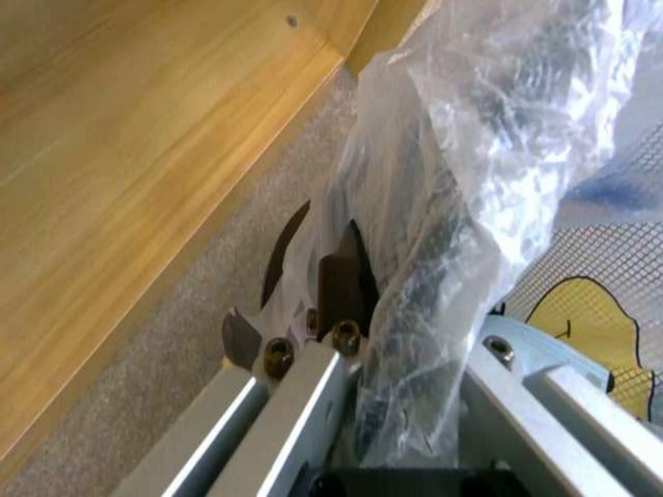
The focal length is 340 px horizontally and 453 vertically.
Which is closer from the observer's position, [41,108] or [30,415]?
[30,415]

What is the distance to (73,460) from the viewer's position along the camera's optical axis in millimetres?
323

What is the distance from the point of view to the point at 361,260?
126 mm

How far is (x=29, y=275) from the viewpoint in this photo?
0.865ft

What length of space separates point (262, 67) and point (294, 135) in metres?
0.102

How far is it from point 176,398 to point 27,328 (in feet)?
0.496

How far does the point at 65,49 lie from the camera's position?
0.312 meters

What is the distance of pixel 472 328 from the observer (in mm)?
89

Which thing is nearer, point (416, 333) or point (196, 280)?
point (416, 333)

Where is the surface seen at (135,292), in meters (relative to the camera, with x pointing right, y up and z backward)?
(-0.172, -0.027, -0.293)

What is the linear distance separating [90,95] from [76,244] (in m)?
0.110

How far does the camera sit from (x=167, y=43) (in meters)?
0.355

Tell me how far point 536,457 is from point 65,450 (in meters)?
0.409

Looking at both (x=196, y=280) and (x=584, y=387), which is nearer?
(x=584, y=387)

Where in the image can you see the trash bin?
[442, 173]

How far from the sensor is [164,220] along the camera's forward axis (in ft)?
1.037

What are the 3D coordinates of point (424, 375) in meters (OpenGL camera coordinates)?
(0.025, -0.025, -0.090)

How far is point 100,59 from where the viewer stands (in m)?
0.323
